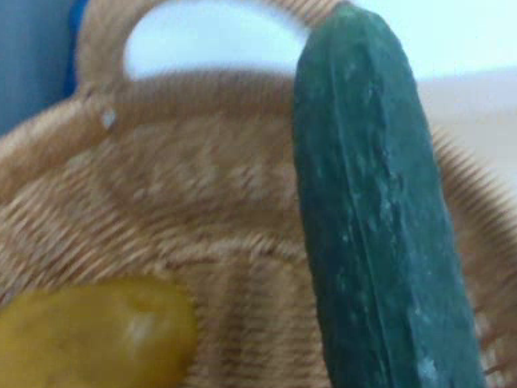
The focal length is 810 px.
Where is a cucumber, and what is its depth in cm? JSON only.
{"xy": [400, 343], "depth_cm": 15.3}
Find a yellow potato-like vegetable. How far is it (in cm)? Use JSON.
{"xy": [71, 356], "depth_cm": 29.9}
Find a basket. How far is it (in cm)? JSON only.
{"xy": [163, 175], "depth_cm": 33.0}
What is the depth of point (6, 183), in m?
0.31
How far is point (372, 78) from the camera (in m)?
0.17
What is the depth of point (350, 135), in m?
0.17
